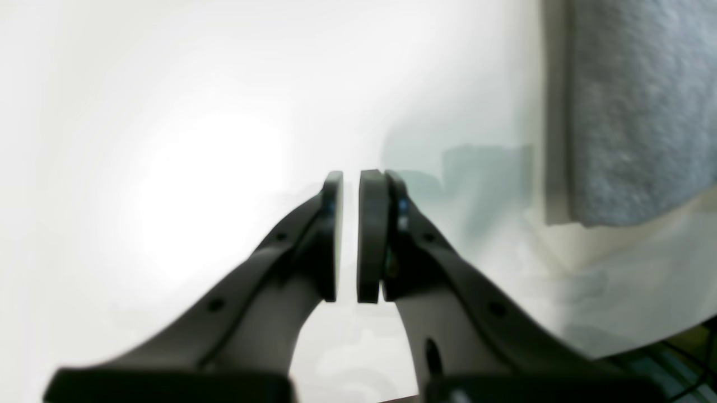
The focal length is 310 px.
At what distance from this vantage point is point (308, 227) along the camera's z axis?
0.296 feet

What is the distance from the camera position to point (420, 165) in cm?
17.2

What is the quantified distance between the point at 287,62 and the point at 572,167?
0.556ft

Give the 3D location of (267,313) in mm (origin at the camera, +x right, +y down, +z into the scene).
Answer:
(-22, 25, 70)

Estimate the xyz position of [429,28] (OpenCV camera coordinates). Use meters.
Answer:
(0.033, -0.089, 0.152)

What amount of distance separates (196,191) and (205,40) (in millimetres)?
76

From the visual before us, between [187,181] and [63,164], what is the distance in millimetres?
62

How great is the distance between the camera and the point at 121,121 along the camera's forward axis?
151 mm

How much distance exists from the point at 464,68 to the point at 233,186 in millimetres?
138

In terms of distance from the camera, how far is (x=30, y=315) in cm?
17.8

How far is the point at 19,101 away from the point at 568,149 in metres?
0.292

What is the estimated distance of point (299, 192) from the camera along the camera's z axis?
170 mm

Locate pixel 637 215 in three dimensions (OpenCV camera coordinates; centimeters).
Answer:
(15.8, 0.6, 17.5)

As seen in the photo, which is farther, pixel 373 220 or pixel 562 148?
pixel 562 148

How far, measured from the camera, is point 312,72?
153 mm

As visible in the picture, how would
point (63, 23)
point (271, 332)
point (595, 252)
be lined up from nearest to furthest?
point (271, 332) → point (63, 23) → point (595, 252)

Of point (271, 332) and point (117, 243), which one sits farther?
point (117, 243)

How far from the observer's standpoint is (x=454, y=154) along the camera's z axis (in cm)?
17.2

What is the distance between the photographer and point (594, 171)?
167mm

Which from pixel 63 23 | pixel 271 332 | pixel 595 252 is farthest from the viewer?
pixel 595 252

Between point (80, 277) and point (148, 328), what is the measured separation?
0.048 m

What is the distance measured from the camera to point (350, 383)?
0.702 ft

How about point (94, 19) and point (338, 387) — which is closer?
point (94, 19)
